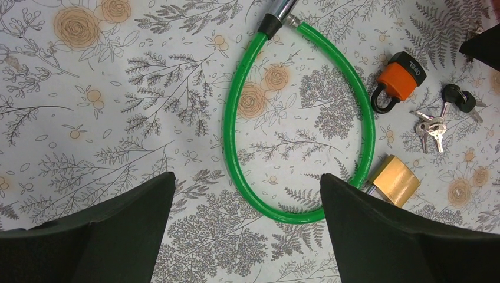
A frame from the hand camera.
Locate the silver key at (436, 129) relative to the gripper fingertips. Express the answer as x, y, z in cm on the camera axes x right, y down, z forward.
(24.6, -3.8, 18.1)
